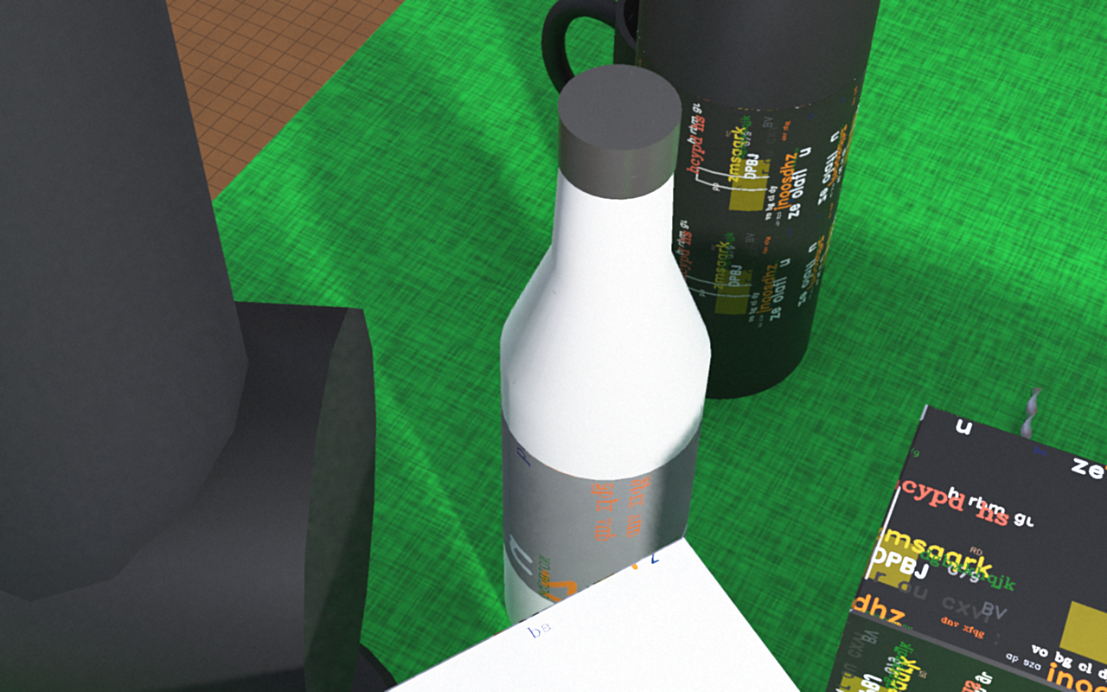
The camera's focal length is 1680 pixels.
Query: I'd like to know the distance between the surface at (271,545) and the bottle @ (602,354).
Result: 13.8 cm
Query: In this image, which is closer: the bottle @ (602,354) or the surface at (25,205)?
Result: the surface at (25,205)
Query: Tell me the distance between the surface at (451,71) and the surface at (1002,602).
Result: 45.1 cm
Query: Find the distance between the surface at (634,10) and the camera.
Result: 65.8 cm
